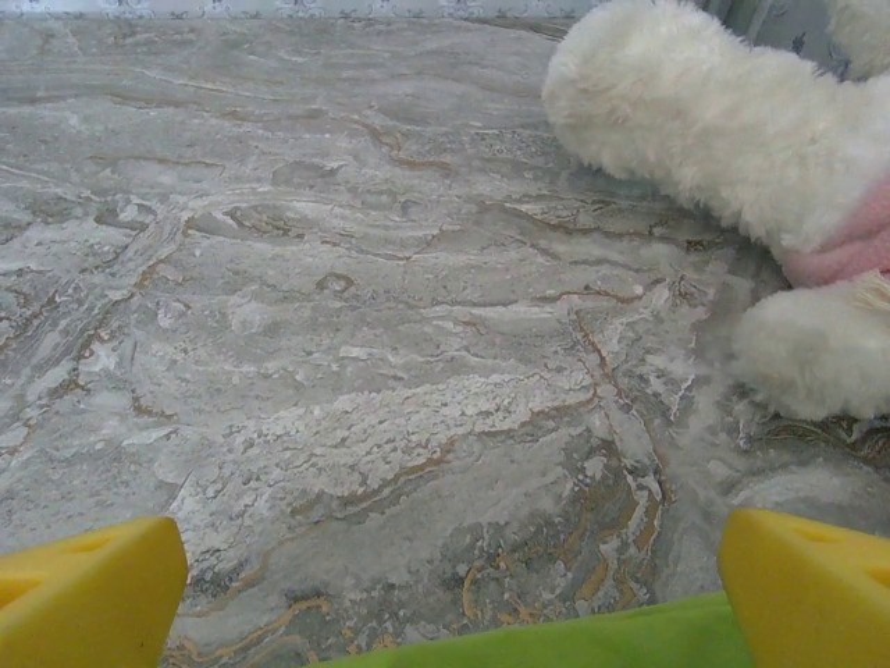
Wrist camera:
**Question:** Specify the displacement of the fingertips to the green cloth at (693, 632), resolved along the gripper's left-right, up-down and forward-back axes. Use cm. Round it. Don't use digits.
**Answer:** right six centimetres, down five centimetres, forward one centimetre

